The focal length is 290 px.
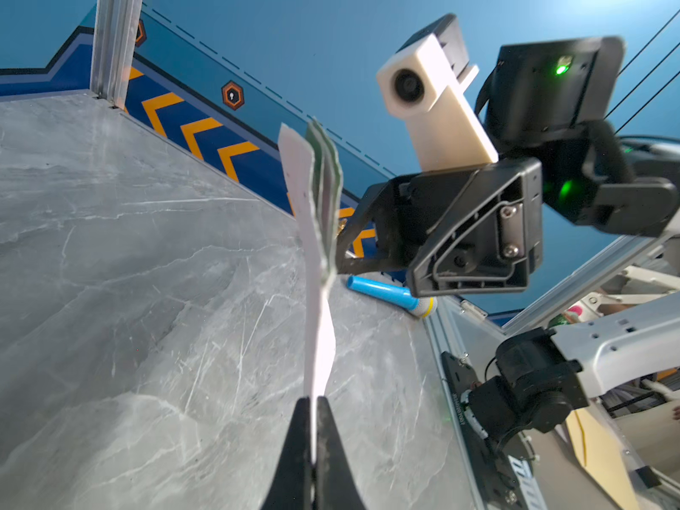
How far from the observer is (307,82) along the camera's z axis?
506 mm

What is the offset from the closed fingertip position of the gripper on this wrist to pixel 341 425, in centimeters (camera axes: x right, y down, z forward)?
(0.8, 11.7, 20.6)

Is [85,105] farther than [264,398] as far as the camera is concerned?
Yes

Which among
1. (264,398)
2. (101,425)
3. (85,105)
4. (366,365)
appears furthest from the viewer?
(85,105)

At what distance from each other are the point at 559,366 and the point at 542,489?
0.19m

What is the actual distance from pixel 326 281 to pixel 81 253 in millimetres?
303

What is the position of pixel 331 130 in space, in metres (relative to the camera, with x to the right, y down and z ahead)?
(-0.019, -0.222, 0.539)

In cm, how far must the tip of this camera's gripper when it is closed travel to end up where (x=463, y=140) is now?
17.6

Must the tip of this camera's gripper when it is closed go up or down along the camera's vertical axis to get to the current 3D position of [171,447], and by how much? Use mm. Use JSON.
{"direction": "down", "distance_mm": 84}

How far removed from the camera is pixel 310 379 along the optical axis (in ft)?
0.27

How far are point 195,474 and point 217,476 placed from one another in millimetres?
17

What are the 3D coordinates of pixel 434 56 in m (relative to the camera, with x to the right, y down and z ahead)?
(0.053, -0.106, 0.166)

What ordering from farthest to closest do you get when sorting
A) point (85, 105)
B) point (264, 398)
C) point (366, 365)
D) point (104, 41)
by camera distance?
point (104, 41)
point (85, 105)
point (366, 365)
point (264, 398)

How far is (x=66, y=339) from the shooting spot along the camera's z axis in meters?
0.21

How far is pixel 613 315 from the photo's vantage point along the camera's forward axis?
37.3cm

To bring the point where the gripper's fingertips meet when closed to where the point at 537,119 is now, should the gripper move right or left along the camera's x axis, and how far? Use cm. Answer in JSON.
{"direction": "right", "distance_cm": 13.6}

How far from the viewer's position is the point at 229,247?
1.264 ft

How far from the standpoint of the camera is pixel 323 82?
50.4 cm

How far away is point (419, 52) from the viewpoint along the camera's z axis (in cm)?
16.3

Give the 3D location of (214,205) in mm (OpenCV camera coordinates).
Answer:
(-199, -73, 433)

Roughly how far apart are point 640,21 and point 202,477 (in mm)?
751

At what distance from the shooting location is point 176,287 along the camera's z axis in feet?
0.97

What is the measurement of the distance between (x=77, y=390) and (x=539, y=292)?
82.5 cm

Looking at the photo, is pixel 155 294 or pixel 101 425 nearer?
pixel 101 425

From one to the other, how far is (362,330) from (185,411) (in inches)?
10.20

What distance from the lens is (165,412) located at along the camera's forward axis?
214mm

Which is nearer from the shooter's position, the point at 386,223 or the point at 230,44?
the point at 386,223
